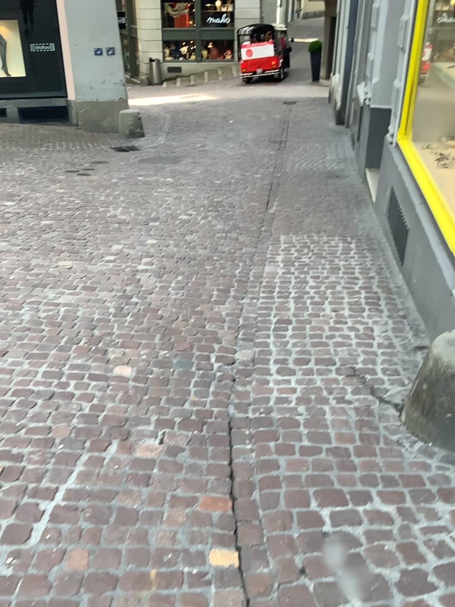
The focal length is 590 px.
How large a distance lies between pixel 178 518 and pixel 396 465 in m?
0.88

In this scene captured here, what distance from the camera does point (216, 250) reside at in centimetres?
494

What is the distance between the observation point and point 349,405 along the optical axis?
9.07ft

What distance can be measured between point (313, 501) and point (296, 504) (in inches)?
2.5

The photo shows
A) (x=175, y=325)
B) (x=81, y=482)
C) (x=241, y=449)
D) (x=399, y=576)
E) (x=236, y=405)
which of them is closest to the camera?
(x=399, y=576)

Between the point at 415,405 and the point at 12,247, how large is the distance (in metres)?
3.60

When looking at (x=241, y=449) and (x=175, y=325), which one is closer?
(x=241, y=449)

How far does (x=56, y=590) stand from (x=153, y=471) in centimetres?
63

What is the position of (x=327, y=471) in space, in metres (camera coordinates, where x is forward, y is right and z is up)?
(2.31, 0.39, -0.66)

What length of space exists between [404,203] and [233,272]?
1415 mm

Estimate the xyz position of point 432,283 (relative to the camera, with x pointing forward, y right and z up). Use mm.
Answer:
(3396, 1174, 113)

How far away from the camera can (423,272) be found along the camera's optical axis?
11.7 feet

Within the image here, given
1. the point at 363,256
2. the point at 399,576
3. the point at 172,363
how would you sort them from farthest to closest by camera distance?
the point at 363,256
the point at 172,363
the point at 399,576

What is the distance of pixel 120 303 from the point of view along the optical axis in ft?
12.8

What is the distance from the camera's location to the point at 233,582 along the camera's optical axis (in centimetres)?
182

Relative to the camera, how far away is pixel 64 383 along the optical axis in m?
2.92

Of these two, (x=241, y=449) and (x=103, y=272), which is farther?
(x=103, y=272)

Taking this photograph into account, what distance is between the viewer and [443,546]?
193 cm

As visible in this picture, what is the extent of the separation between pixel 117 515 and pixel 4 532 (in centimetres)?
38

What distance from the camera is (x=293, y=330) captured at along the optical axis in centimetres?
354

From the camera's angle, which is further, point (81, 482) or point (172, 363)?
point (172, 363)

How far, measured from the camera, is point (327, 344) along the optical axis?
3.37 m

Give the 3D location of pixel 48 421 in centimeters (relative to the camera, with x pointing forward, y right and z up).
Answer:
(259, -79, -53)
